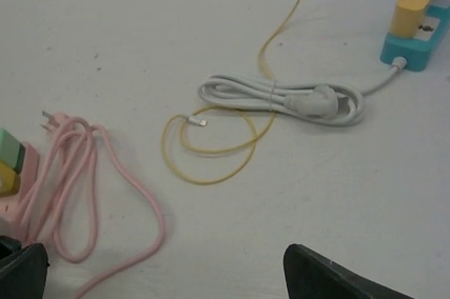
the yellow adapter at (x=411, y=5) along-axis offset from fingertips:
328 mm
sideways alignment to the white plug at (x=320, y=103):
right by 155 mm
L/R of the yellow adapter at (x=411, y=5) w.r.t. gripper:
right
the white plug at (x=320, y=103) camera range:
419 mm
